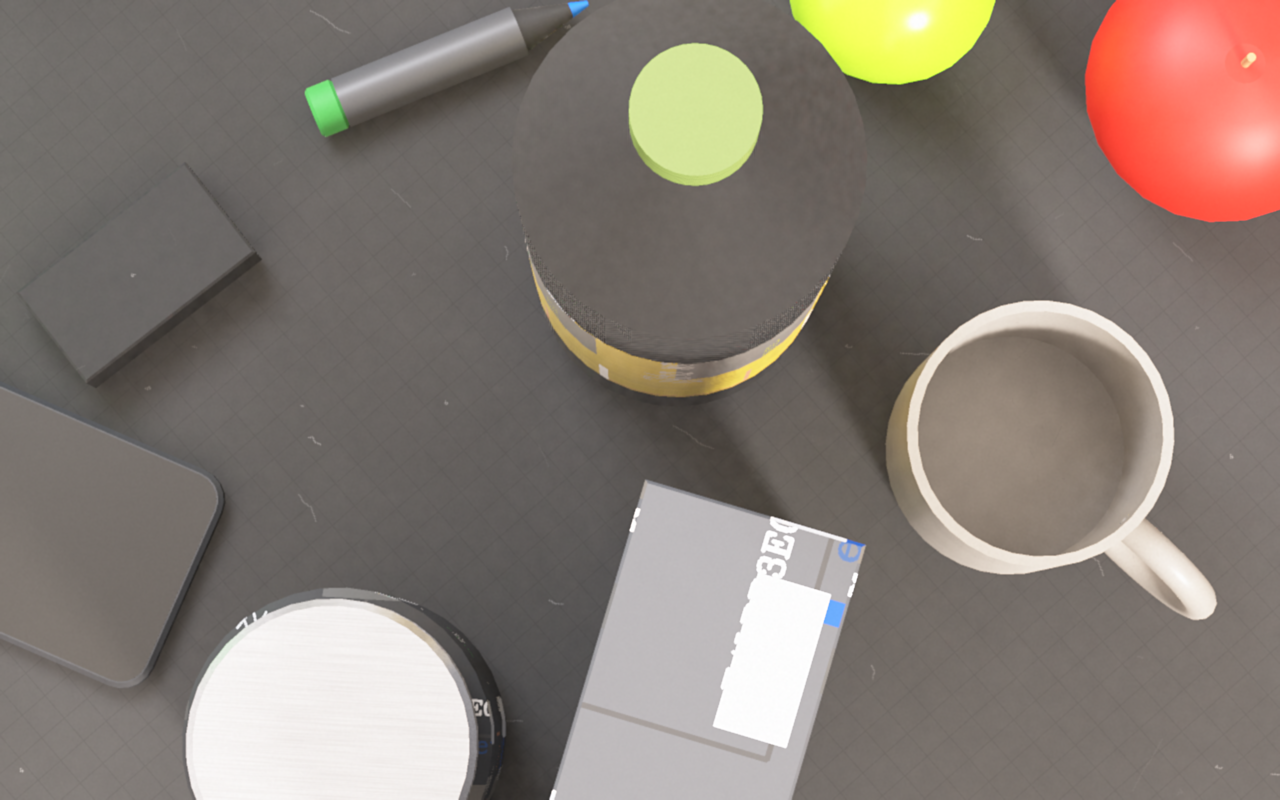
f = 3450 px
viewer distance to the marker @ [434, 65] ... 1073 mm.
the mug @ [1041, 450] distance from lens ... 1077 mm.
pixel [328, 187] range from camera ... 1087 mm.
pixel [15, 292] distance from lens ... 1084 mm.
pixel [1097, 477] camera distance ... 1077 mm.
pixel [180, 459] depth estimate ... 1073 mm.
